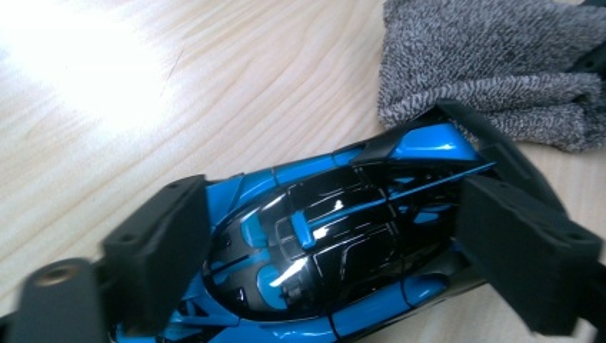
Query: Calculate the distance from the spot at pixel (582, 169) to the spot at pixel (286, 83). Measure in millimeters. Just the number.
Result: 162
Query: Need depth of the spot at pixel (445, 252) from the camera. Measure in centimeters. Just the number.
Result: 8.8
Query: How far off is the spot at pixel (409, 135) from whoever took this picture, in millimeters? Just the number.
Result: 122
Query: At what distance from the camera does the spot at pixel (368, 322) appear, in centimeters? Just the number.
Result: 9.0
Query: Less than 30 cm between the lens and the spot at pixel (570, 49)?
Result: yep
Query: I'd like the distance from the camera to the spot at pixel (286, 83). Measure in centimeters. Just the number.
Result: 17.7
